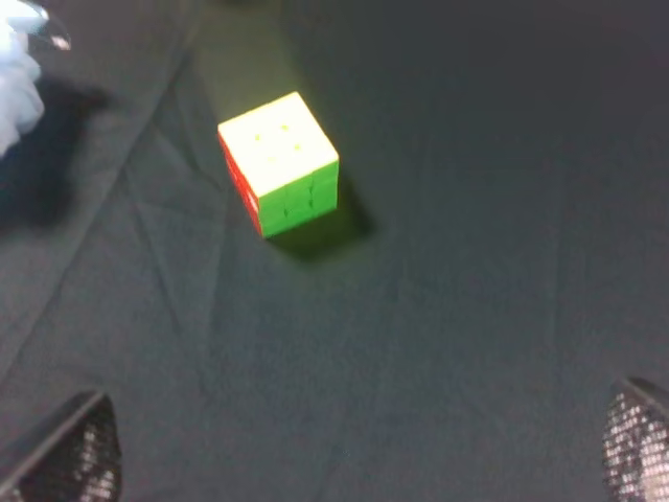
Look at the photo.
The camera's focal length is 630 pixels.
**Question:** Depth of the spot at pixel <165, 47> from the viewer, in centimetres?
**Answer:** 49.1 centimetres

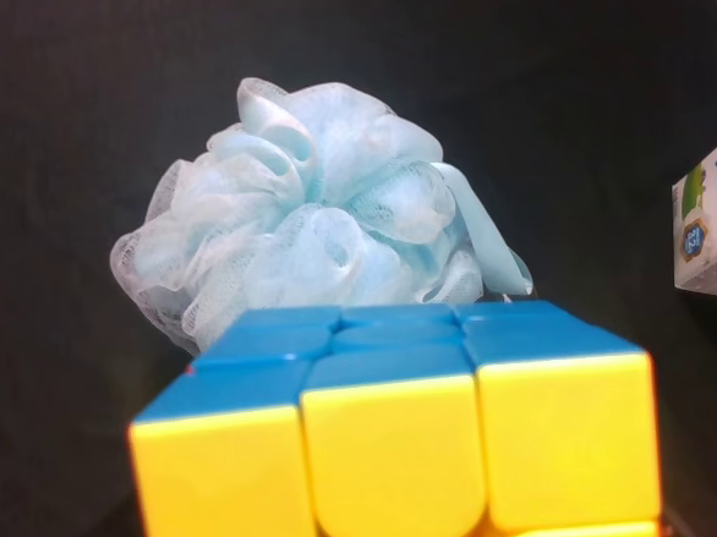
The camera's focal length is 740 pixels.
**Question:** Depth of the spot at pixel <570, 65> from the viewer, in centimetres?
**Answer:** 44.9 centimetres

